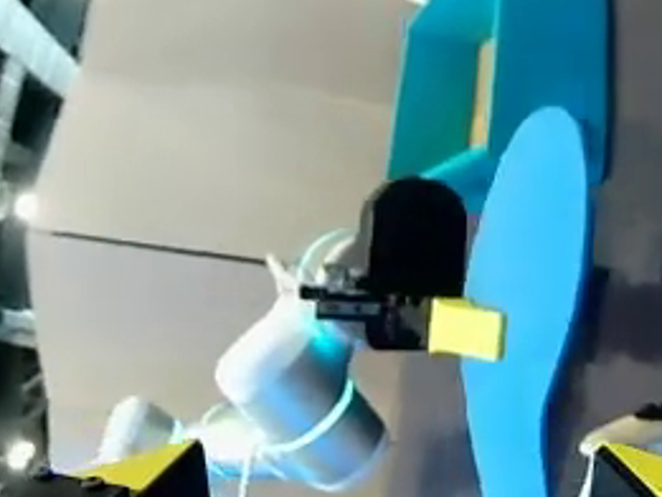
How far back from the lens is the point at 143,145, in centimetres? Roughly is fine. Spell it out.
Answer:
One hundred seventy-seven centimetres
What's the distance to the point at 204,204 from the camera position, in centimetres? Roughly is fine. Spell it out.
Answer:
One hundred seventy-eight centimetres
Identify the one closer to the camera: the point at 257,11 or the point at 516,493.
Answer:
The point at 516,493
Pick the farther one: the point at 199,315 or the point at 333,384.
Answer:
The point at 199,315
